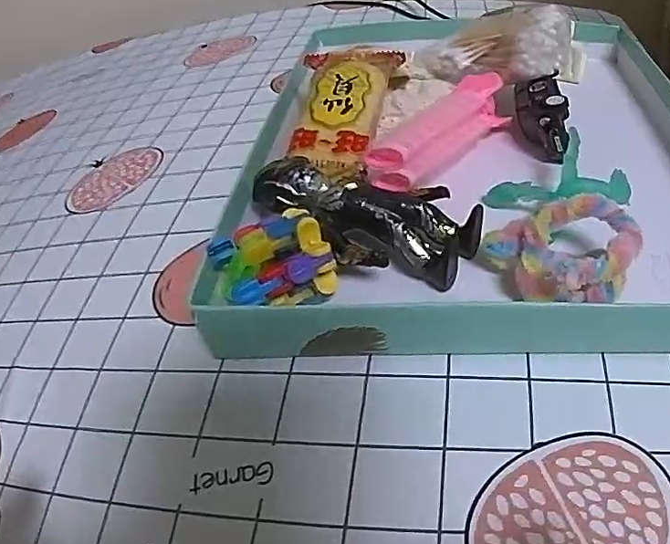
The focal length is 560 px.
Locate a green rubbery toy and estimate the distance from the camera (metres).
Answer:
(564,182), 0.241 metres

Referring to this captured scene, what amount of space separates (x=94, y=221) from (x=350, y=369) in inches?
7.87

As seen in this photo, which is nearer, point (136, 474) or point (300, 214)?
point (136, 474)

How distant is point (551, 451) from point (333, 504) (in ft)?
0.243

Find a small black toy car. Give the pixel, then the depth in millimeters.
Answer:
(542, 108), 265 millimeters

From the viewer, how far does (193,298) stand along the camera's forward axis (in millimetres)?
206

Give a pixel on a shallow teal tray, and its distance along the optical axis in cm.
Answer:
(496, 328), 19.3 cm

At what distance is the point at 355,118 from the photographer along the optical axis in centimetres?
27.5

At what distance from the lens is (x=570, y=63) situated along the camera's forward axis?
35.9 cm

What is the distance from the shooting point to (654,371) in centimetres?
18.4

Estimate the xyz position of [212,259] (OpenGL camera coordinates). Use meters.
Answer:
(-0.048, 0.006, -0.218)

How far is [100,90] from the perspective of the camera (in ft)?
1.626

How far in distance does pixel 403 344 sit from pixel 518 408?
0.048 meters

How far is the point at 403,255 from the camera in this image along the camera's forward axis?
221 mm

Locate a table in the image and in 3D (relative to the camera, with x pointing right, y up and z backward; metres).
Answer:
[496, 419], at (0.055, -0.050, -0.181)

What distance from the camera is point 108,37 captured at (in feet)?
2.277

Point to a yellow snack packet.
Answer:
[335, 112]

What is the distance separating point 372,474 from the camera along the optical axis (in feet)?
0.568

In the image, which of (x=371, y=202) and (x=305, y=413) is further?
(x=371, y=202)

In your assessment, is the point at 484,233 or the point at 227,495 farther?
the point at 484,233

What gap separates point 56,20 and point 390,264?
2.352ft

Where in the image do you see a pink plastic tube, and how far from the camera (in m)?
(436, 128), 0.262 m

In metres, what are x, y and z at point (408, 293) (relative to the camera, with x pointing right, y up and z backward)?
(0.029, -0.009, -0.225)
